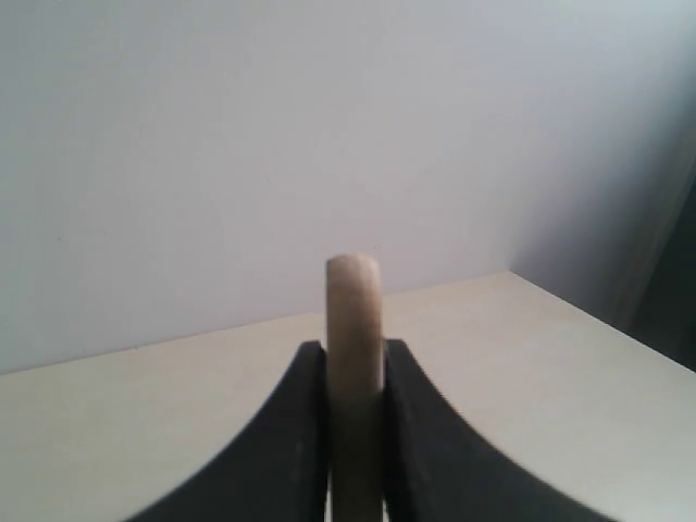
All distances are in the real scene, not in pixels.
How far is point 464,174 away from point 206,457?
490 mm

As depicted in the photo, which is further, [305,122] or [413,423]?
[305,122]

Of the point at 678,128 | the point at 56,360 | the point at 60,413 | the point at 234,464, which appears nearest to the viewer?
the point at 234,464

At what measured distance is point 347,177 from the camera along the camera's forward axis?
24.07 inches

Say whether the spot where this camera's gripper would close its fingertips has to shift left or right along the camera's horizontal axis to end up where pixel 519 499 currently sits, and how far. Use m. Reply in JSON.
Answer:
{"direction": "right", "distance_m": 0.018}

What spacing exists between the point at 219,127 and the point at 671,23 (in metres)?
0.815

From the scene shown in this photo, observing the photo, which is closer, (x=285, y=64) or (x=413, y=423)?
(x=413, y=423)

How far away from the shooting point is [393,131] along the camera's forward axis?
623mm

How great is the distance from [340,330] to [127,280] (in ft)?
1.496

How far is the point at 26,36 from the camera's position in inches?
14.72

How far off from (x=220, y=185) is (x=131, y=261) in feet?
0.352

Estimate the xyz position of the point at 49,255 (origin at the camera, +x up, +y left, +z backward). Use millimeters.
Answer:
(-15, 246, -449)

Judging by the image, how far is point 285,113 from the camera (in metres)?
0.525

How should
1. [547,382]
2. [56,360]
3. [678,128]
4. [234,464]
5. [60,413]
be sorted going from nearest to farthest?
[234,464] < [60,413] < [56,360] < [547,382] < [678,128]

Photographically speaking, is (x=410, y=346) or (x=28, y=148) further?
(x=410, y=346)

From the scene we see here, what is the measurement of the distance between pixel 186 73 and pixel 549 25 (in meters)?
0.498

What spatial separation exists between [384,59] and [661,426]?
494mm

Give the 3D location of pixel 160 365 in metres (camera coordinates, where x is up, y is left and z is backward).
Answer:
(-0.125, 0.179, -0.520)

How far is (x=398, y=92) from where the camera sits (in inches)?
23.70

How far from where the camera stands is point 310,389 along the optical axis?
0.093m

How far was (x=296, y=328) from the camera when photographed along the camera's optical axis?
0.628 metres

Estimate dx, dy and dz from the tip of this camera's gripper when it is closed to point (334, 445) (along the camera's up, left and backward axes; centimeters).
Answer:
(-0.5, 0.4, 2.5)

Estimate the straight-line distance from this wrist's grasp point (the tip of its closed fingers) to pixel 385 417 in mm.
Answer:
24

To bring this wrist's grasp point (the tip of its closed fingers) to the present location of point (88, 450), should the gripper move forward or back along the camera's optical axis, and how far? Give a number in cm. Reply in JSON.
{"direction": "forward", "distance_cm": 29.3}

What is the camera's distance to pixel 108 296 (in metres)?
0.496

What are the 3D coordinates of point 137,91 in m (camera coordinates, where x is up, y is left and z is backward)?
(0.117, 0.168, -0.434)

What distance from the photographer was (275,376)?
0.538 m
